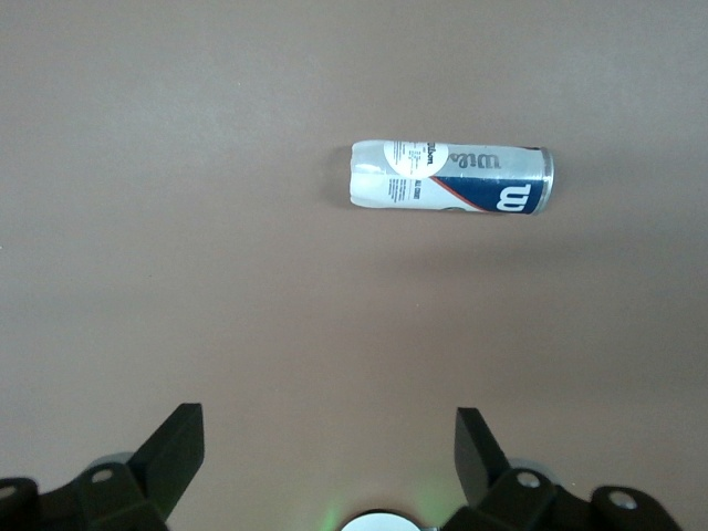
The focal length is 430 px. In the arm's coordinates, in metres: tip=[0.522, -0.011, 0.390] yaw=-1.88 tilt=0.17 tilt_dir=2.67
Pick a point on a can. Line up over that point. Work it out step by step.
Can: at (396, 174)
Where the gripper would land: (357, 241)
Offset right in the image ≈ 0.045 m
Offset up in the image ≈ 0.086 m
Image right, in the arm's axes = (cos(yaw), sin(yaw)) = (cos(-1.88), sin(-1.88)) = (-0.304, -0.953)
Image up, in the arm's axes = (-sin(yaw), cos(yaw)) = (0.953, -0.304)
Move = offset right * image right + offset up * image up = 0.045 * (-0.304, -0.953) + 0.086 * (0.953, -0.304) = (0.068, -0.069) m
Target = tip + move = (0.522, -0.011) + (0.068, -0.069) = (0.590, -0.080) m
Length of the move = sqrt(0.068^2 + (-0.069)^2) = 0.097 m
Already lined up (within 0.02 m)? 0.097 >= 0.02, so no
